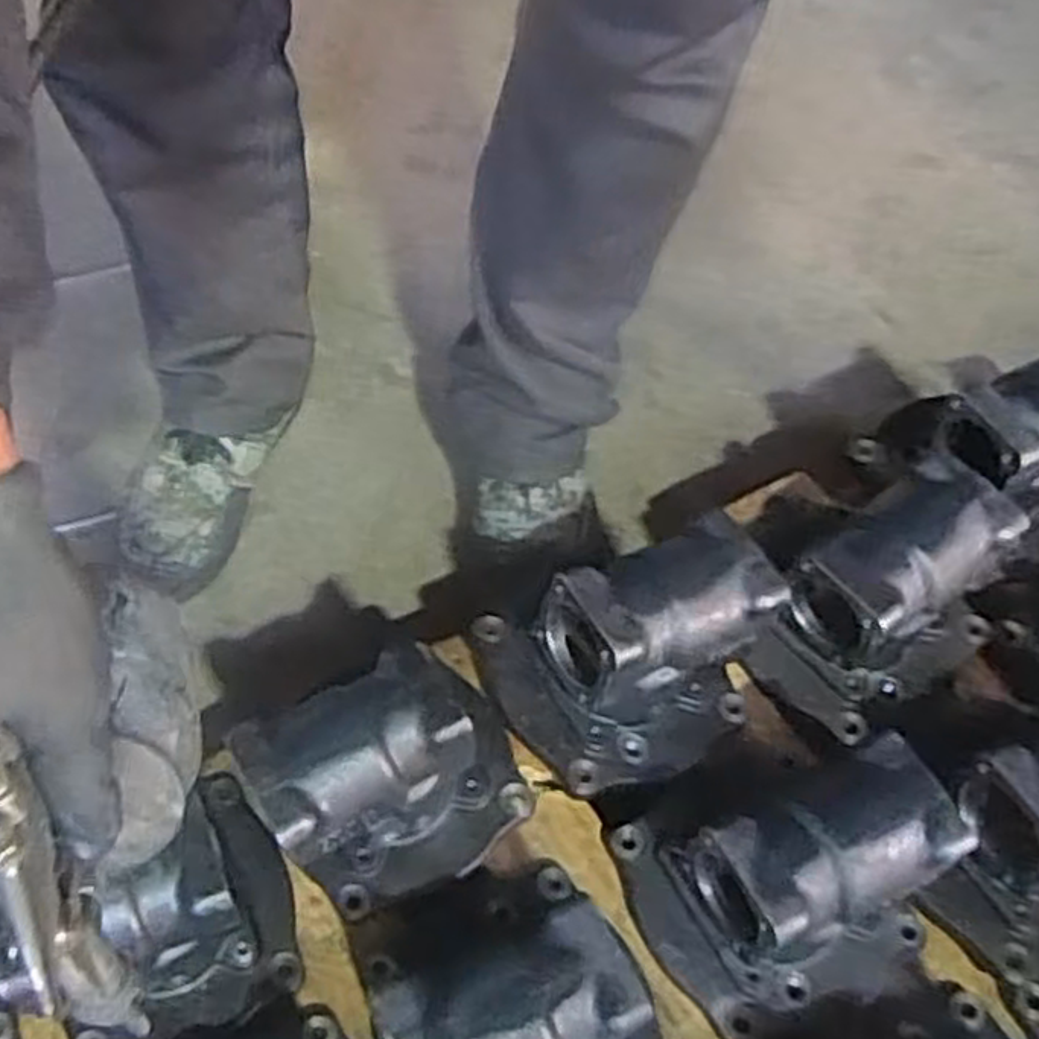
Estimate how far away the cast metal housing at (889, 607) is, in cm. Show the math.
Endpoints: (766, 693), (1018, 501)
Real size ≈ 19.8 cm
Size in the image = √((1018 - 766)² + (693 - 501)²) = 317 px
Focal length ≈ 1070 px
Depth = focal length · real size / size in the image = 1070 · 19.8 / 317 = 66.8 cm
